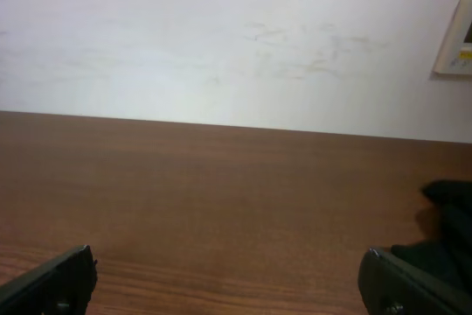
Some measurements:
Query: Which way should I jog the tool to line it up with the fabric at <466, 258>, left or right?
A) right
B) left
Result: A
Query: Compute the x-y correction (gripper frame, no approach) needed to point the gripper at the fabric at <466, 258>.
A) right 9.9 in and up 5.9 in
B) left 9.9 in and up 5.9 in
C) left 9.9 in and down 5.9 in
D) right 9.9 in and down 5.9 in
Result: D
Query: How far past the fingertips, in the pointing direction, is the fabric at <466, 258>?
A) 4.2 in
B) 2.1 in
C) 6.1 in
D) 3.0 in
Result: C
